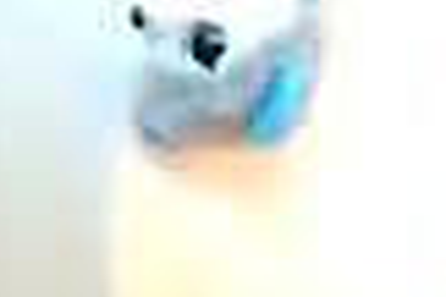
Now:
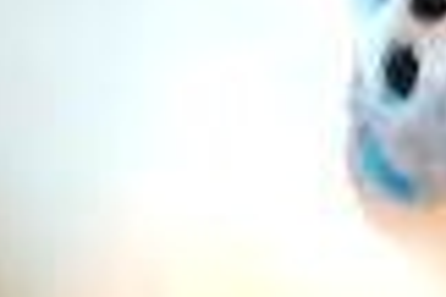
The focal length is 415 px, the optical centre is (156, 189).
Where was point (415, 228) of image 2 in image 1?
[207, 179]
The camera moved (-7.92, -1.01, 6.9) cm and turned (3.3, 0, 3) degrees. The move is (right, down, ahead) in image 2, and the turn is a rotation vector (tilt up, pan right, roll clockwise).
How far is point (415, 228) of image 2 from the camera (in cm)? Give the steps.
In image 1: (207, 179)
Lens distortion: too large to triangulate
Depth ≈ 15.3 cm
